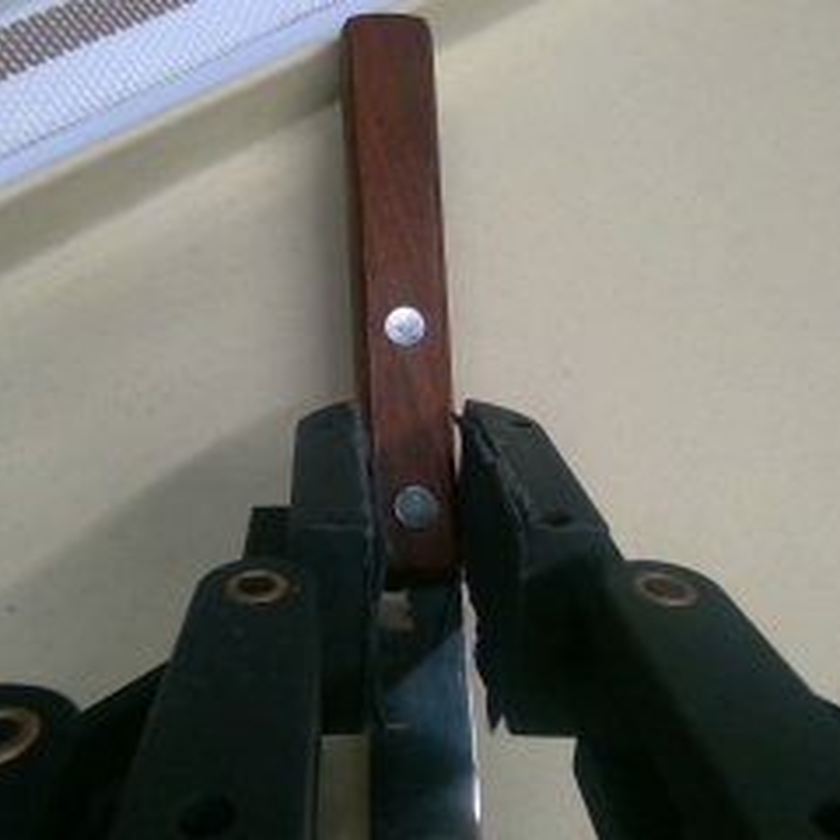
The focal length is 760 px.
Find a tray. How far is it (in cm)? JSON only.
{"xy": [764, 197], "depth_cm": 16.6}
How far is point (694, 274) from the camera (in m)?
0.154
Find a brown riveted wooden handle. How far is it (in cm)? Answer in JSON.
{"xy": [386, 40], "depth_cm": 11.2}
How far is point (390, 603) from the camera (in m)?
0.090
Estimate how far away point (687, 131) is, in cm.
16.8
